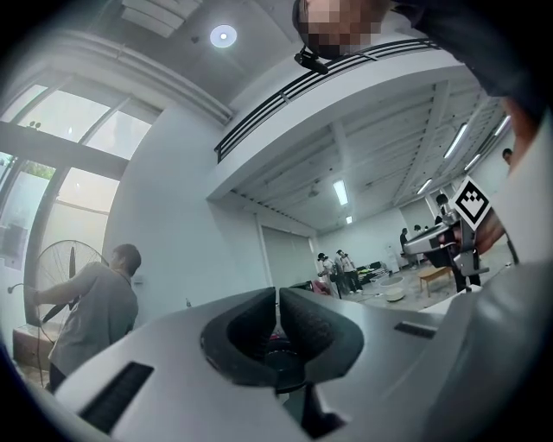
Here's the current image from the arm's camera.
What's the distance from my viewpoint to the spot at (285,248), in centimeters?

About 382.4 cm from the camera.

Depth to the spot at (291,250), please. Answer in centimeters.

Looks like 408.7 cm.

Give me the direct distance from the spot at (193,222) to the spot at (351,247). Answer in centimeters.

Somewhere around 595.3 cm.

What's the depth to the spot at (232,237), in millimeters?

The spot at (232,237) sits about 2118 mm away.

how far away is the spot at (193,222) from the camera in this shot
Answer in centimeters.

161.9 cm, roughly.

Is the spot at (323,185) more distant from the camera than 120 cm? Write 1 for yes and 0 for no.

1

